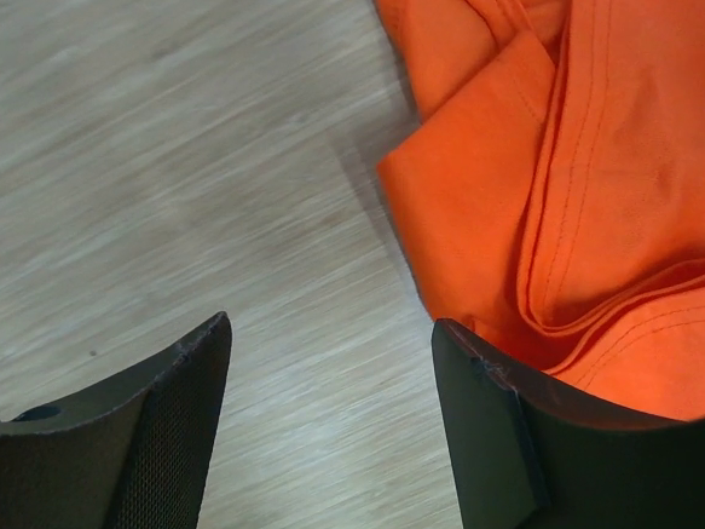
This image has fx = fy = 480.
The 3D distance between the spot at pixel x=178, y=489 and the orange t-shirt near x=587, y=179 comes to 0.174 metres.
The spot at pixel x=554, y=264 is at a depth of 0.190 metres.
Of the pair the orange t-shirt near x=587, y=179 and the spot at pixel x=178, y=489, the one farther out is the orange t-shirt near x=587, y=179.
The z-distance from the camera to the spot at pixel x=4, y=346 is 0.223 metres.
